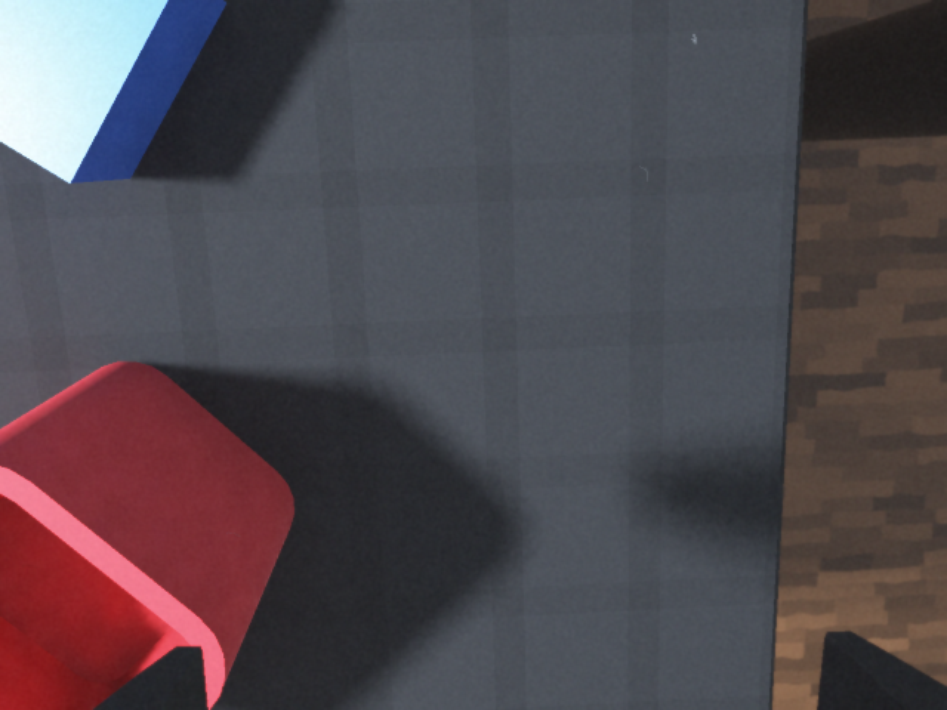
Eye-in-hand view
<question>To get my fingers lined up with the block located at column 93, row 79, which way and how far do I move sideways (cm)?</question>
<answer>left 8.8 centimeters</answer>
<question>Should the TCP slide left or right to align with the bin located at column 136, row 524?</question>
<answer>left</answer>
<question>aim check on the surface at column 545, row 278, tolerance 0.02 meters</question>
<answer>nope</answer>
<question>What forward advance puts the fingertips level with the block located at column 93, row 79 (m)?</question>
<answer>roughly 0.076 meters</answer>
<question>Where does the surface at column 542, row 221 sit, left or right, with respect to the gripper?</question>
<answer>right</answer>
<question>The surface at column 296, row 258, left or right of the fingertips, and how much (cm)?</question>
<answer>left 5.2 centimeters</answer>
